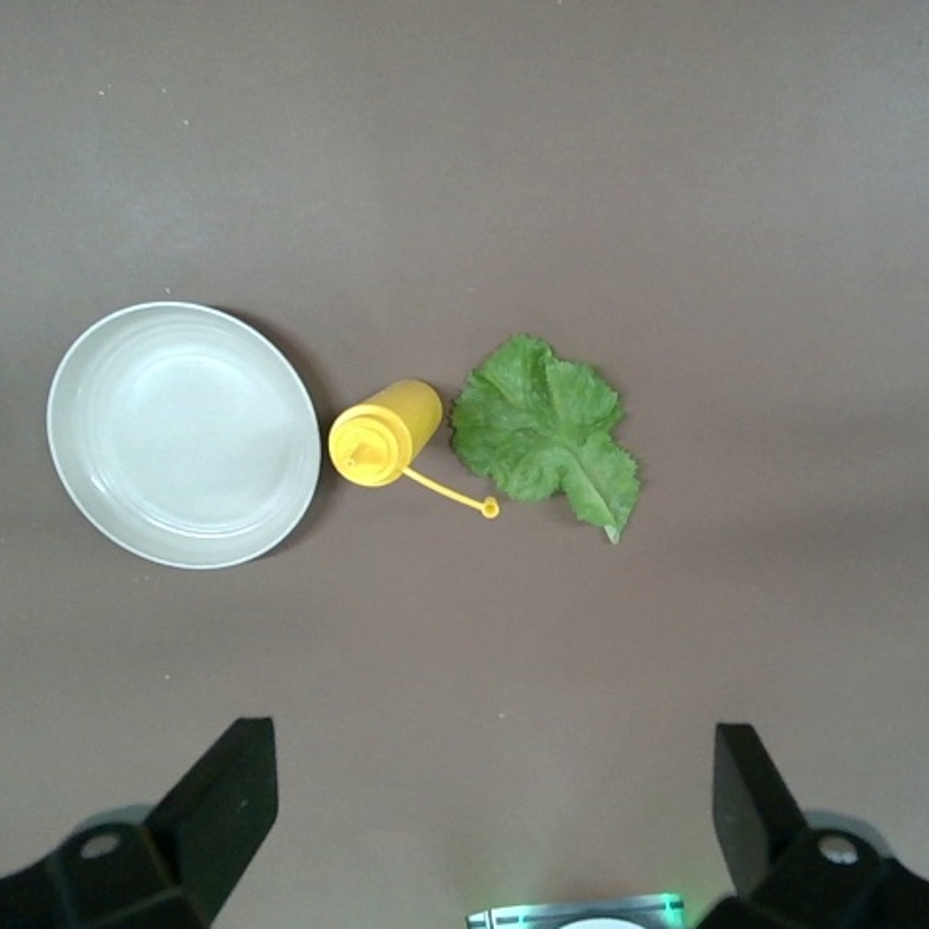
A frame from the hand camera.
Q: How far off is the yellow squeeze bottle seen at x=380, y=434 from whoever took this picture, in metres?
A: 0.410 metres
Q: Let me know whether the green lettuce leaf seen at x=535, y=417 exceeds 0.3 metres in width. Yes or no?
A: No
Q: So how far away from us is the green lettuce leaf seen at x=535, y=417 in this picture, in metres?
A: 0.546 metres
